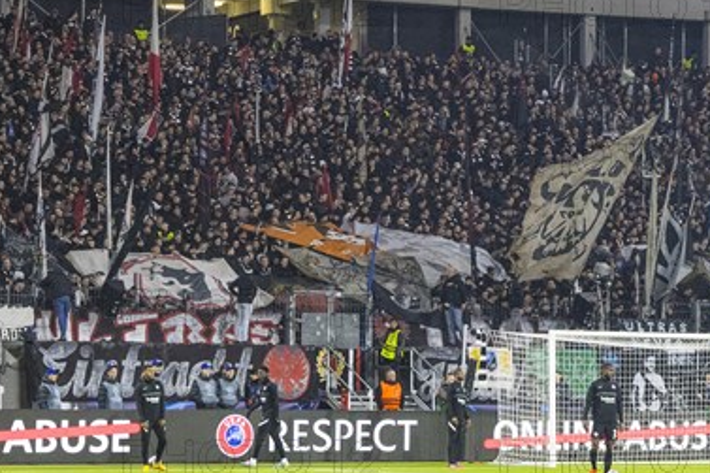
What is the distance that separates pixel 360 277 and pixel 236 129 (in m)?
6.16

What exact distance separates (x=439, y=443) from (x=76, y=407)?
7424 mm

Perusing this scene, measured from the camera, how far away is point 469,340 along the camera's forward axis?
169ft

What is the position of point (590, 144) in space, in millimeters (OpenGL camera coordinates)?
(6477, 2540, -61939)

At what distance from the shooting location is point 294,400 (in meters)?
47.9

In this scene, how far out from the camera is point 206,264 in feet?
170

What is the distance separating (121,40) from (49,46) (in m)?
3.13

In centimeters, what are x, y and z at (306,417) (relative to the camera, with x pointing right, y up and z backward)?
(-97, -356, -4429)

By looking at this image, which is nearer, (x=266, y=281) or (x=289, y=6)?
(x=266, y=281)

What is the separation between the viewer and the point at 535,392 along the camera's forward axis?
147 feet

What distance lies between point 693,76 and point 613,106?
410cm

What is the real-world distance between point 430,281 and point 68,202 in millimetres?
9152

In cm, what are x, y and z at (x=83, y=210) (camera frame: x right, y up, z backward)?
(-622, 60, -5144)

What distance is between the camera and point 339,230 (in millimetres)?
54663

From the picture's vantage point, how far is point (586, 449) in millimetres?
44569

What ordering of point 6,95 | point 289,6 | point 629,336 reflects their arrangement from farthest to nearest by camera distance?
point 289,6
point 6,95
point 629,336

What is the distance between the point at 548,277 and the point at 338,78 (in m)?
8.99

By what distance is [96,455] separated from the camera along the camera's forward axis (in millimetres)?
43021

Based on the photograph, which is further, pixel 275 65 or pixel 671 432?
pixel 275 65

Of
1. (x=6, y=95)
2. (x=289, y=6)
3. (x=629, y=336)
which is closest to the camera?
(x=629, y=336)

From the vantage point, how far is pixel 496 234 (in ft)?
189

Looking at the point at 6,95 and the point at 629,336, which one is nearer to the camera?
the point at 629,336

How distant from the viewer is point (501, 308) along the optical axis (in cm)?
5439
